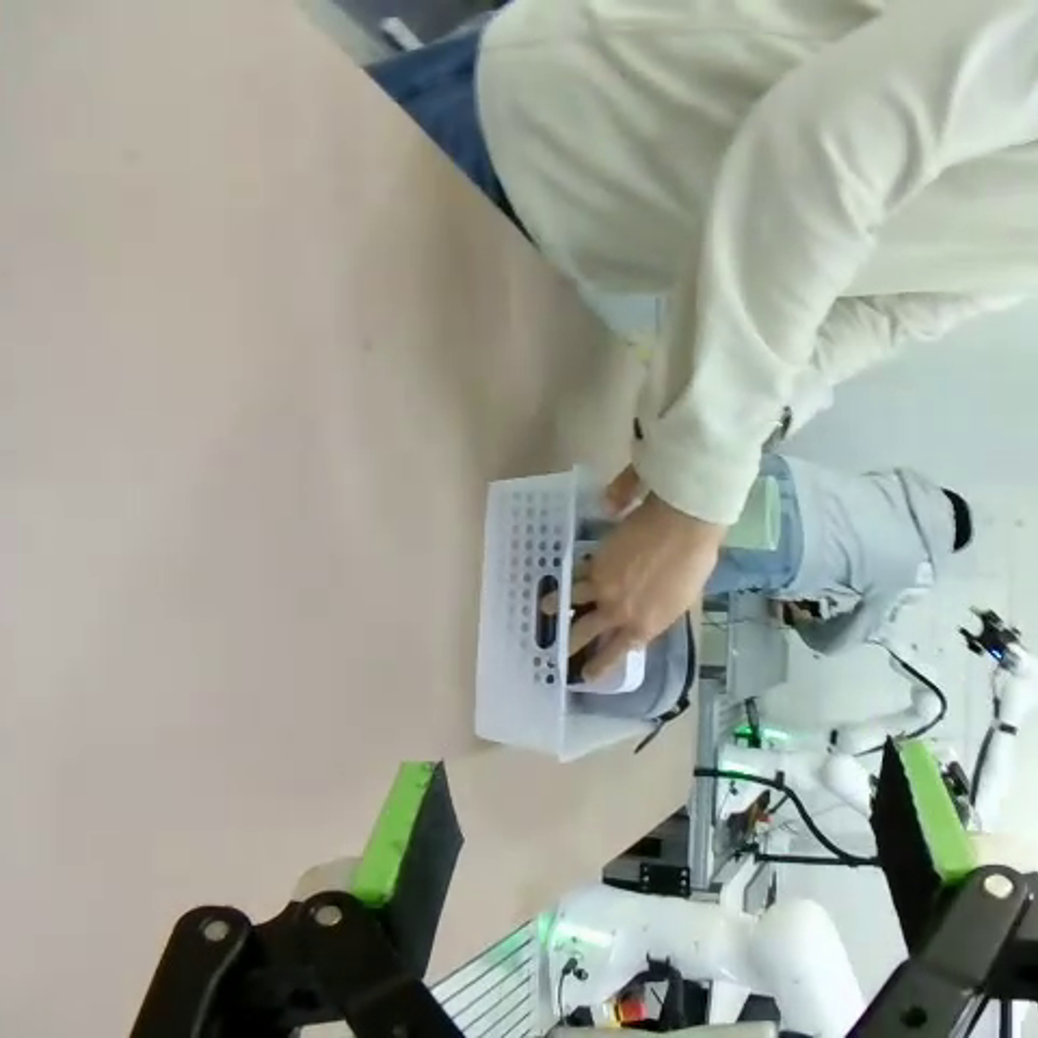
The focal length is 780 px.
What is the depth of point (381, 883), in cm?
10.2
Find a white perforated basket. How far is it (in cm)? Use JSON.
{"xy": [526, 712], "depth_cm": 55.8}
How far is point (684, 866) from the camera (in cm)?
177.8
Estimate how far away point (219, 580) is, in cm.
33.7
